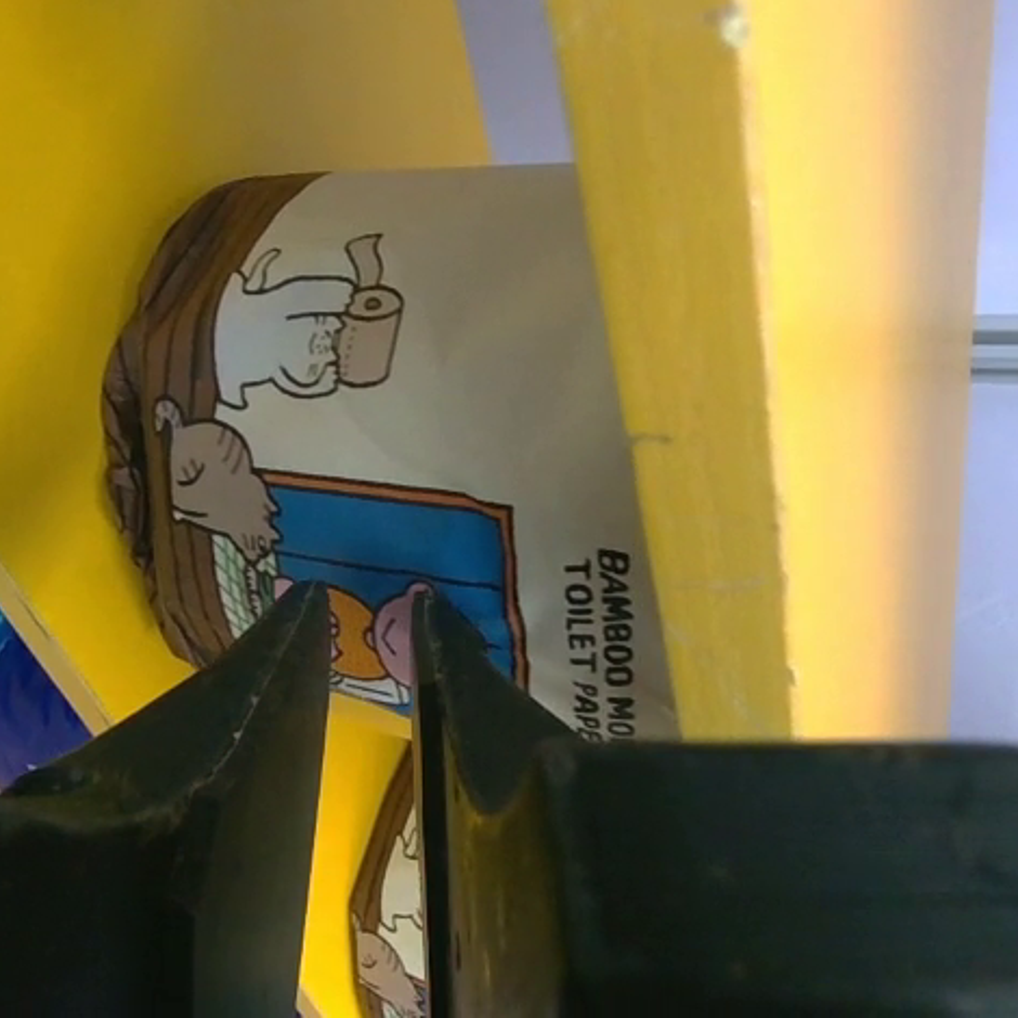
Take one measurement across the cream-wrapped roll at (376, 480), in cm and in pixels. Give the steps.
Physical span ~ 9.8 cm
Edge pixels: (335, 173), (407, 712)
Span in the image = sqrt((407 - 335)**2 + (712 - 173)**2) = 544 px
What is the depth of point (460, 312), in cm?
14.0
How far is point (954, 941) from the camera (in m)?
0.029
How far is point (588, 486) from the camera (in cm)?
12.9
